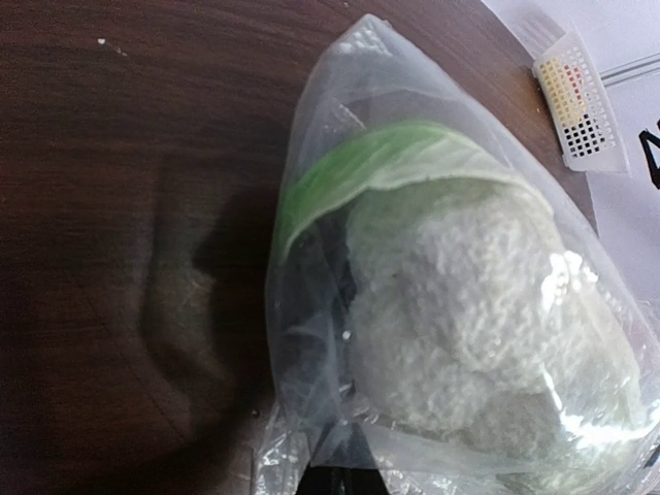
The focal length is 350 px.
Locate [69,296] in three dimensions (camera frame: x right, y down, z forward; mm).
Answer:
(-74, 11, 75)

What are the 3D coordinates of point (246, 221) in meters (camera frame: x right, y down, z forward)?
(-0.031, -0.012, 0.114)

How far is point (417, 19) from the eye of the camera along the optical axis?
22.4cm

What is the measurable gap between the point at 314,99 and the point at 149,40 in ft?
0.24

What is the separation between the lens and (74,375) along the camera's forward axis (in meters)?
0.07

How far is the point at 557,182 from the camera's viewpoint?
394 millimetres

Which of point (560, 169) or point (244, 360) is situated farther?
point (560, 169)

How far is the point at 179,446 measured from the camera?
0.09 meters

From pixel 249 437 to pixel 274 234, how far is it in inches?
2.77

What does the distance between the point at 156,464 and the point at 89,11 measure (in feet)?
0.51

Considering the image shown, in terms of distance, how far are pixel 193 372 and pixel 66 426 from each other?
0.141 ft

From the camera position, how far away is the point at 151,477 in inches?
3.10

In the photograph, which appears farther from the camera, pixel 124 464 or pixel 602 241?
pixel 602 241

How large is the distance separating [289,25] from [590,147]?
0.48 metres

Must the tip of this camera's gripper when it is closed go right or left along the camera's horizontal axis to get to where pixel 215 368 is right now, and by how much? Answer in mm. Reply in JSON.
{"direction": "left", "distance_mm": 39}

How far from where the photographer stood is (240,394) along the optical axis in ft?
0.34

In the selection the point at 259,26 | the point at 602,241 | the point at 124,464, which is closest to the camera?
the point at 124,464

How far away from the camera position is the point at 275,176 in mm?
124

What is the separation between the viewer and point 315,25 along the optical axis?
0.15 meters

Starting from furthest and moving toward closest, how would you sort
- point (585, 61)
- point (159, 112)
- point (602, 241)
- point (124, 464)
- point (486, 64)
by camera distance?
point (602, 241) > point (585, 61) > point (486, 64) > point (159, 112) > point (124, 464)

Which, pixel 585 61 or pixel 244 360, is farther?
pixel 585 61

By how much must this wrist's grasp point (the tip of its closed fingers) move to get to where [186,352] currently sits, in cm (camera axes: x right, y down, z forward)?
(-4.7, -2.5, 0.1)

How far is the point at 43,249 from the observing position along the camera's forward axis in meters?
0.07

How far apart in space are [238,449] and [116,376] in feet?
0.15

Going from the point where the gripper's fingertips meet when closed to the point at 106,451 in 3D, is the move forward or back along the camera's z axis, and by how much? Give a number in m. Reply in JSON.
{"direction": "back", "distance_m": 0.020}

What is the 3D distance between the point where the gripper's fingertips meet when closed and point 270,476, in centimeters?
3.5

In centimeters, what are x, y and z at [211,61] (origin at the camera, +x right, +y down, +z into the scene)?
(-4.9, -7.5, 11.2)
